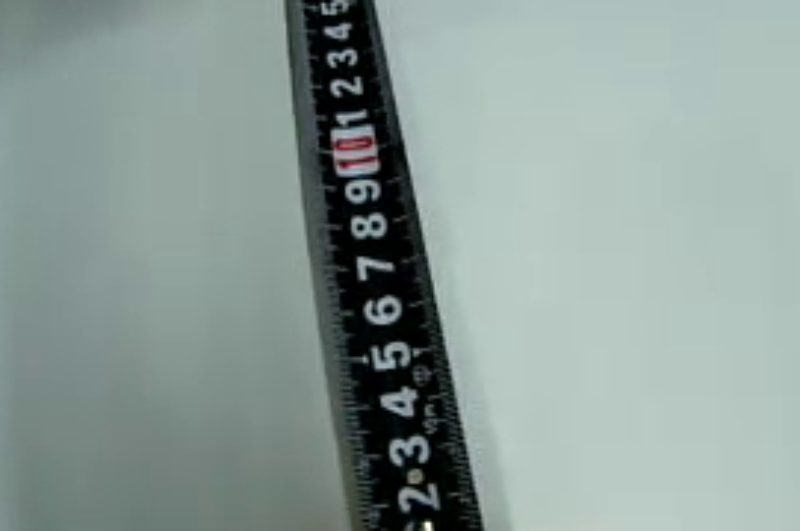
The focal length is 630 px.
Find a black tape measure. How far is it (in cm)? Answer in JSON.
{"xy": [391, 384], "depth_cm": 12.1}
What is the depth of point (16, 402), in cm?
13.5
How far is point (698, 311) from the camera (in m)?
0.142
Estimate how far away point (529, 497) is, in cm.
12.8
